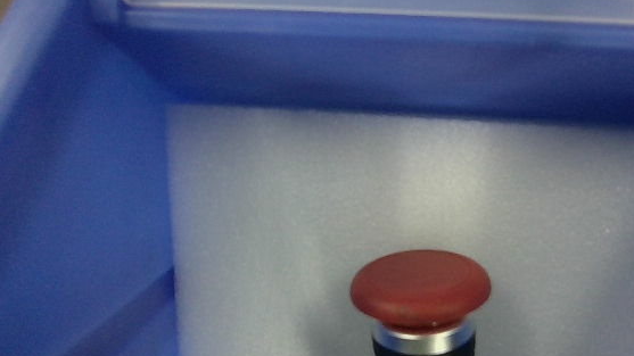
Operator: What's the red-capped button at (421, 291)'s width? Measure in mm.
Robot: 40 mm
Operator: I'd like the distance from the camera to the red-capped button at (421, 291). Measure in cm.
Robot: 14.2 cm
